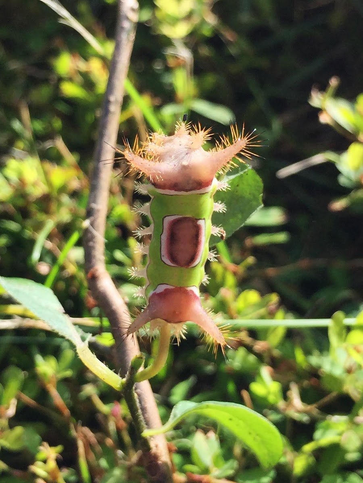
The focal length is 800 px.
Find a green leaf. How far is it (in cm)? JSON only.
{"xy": [234, 423], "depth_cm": 8.5}
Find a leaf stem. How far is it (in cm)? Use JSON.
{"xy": [99, 367], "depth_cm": 8.5}
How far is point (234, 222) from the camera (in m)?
0.100
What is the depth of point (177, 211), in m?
0.071
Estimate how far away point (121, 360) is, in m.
0.097
